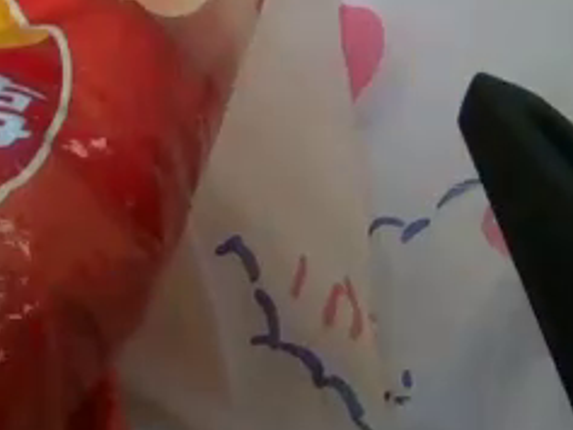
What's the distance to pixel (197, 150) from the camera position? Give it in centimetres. 13.5 cm
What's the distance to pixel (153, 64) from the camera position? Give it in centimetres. 12.7 cm
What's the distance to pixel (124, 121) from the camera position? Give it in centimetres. 11.9 cm
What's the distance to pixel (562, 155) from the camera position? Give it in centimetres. 10.9 cm
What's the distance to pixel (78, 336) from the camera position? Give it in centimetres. 10.7 cm
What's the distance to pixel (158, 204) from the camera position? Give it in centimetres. 12.4 cm
